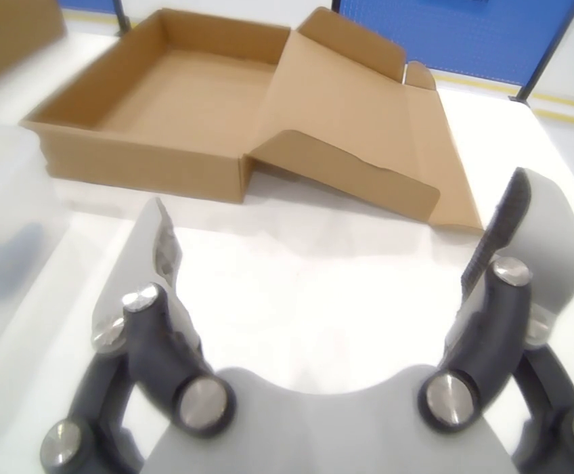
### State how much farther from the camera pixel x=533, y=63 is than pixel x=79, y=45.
1.4 m

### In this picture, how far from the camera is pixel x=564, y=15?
1.7 m

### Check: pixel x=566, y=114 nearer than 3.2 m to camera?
yes

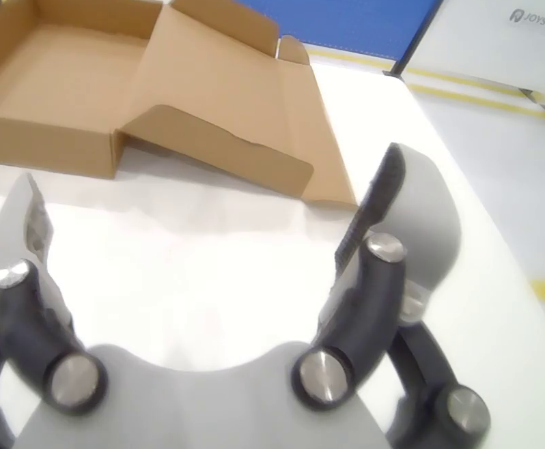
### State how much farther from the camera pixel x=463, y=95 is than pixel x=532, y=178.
0.4 m

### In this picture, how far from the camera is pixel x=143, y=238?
0.3 m

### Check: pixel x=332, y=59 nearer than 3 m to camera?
yes

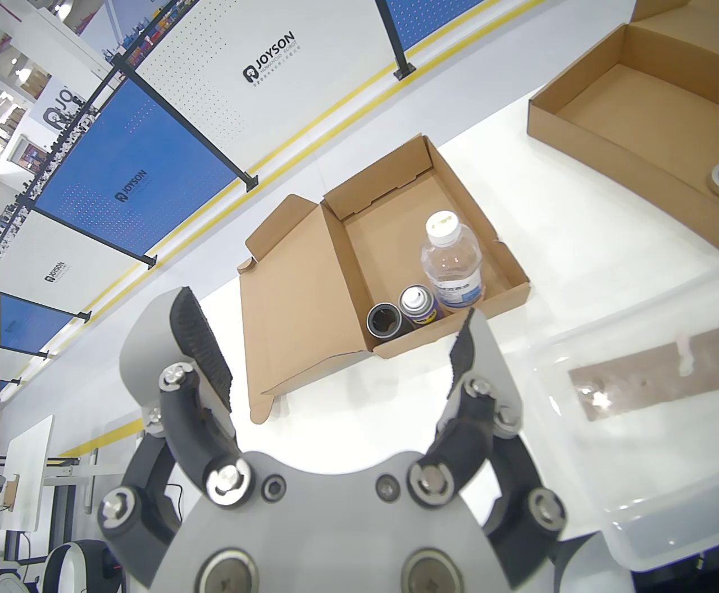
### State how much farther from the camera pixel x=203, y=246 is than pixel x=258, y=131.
0.4 m

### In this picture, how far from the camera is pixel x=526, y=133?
0.4 m

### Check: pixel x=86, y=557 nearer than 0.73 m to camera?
no

